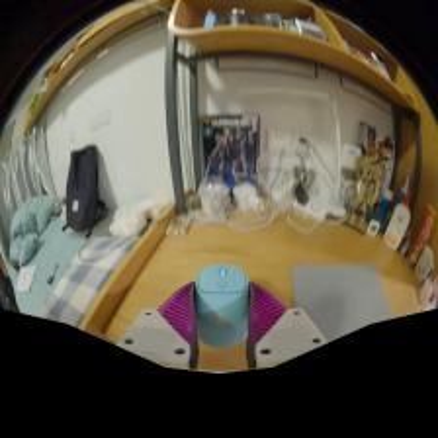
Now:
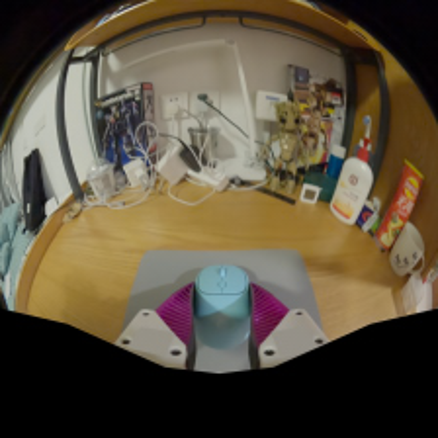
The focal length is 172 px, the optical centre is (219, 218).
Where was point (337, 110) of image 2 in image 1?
[389, 162]
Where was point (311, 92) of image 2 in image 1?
[376, 148]
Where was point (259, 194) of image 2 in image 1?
[343, 227]
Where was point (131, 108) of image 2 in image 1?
[247, 136]
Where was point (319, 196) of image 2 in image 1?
[378, 229]
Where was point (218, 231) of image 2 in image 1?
[332, 253]
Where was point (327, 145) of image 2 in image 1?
[381, 189]
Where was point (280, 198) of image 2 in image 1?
[356, 230]
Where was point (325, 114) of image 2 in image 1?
[382, 165]
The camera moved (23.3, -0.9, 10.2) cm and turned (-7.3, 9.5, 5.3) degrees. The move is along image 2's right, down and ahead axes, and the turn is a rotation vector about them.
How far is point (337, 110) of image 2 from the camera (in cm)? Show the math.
Same point in image 1: (389, 162)
Lens distortion: too large to triangulate
Depth by eye ≈ 33.6 cm
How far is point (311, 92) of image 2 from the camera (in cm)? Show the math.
Same point in image 1: (376, 148)
Lens distortion: too large to triangulate
Depth by eye ≈ 32.0 cm
